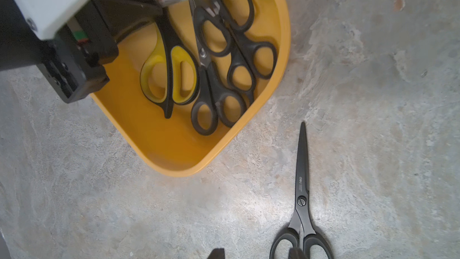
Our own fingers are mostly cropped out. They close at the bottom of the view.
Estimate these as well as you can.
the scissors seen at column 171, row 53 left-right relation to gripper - left
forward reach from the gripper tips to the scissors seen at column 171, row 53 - 0.16 m
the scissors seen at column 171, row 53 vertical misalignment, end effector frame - 0.08 m up
